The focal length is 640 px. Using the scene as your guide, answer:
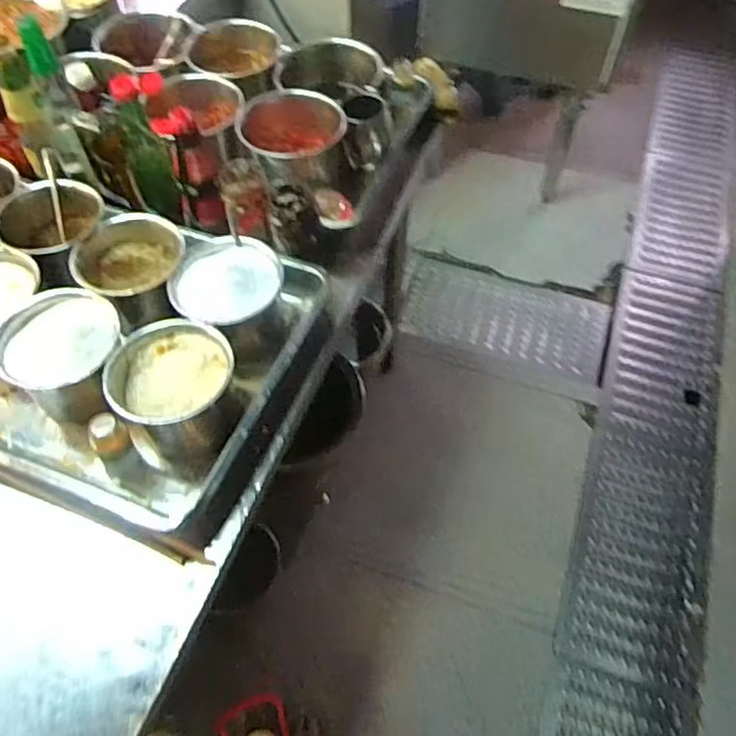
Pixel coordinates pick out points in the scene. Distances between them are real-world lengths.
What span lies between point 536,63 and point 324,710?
5.189 ft

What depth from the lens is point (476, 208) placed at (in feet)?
6.35

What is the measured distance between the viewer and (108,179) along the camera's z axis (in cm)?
88.1

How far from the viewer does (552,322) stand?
170.0 centimetres

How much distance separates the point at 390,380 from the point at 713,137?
1375 mm

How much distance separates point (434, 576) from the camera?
138.7cm

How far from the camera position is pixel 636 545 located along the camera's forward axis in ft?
4.63

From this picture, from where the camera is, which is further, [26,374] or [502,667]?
[502,667]

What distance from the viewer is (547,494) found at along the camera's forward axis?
1.47 m

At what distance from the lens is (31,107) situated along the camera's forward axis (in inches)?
33.52

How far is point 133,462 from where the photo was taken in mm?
699

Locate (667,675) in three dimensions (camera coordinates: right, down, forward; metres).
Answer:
(0.596, 0.613, 1.270)

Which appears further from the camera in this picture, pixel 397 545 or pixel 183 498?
pixel 397 545

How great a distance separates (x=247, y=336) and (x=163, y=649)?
0.36 m

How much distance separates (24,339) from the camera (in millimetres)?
715

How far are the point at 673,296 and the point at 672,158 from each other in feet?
1.86

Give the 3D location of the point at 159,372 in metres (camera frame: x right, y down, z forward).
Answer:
(-0.236, 0.005, 0.720)

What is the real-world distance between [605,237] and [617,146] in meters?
0.35

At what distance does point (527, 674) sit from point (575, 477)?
1.460 ft

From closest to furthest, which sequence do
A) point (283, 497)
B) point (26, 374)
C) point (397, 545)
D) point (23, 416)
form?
point (26, 374)
point (23, 416)
point (283, 497)
point (397, 545)

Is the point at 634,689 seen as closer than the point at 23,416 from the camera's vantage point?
No

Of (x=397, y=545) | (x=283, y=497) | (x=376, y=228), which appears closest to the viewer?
(x=376, y=228)

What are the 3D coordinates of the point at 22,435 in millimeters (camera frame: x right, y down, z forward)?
(-408, 80, 753)
